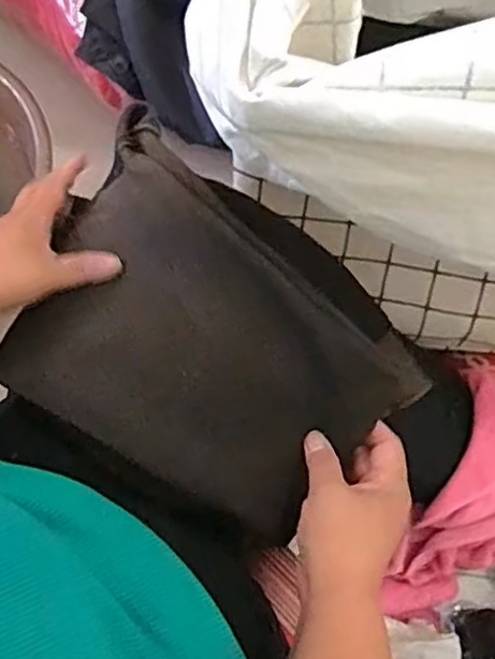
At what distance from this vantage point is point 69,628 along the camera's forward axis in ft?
0.989

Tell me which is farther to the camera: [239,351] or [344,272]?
[344,272]

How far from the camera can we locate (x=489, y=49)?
35.0 centimetres

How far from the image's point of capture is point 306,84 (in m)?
0.353

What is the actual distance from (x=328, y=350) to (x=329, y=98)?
0.579 feet

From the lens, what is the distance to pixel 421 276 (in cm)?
62.8

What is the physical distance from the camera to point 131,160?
510 millimetres

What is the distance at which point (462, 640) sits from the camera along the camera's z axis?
24.99 inches

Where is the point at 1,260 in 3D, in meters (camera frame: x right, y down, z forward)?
(-0.173, -0.049, 0.469)

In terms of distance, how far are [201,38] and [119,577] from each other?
36.3 centimetres

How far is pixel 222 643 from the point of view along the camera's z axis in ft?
1.279

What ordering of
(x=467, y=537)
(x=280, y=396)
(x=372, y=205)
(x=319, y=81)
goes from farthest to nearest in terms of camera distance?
(x=467, y=537), (x=280, y=396), (x=372, y=205), (x=319, y=81)

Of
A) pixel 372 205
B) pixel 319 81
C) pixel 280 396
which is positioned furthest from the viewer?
pixel 280 396

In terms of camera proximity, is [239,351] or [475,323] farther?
[475,323]

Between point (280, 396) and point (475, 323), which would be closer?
point (280, 396)

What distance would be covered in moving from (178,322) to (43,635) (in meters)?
0.232

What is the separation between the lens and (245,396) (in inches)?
18.70

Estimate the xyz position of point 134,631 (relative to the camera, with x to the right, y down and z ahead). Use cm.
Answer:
(-5.6, 14.9, 33.2)

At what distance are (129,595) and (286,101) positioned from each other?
10.39 inches

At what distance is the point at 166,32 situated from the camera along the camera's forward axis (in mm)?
673

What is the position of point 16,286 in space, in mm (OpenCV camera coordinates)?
(-163, -31, 471)

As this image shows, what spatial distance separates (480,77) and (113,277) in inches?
10.53

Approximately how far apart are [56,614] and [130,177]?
1.051 ft
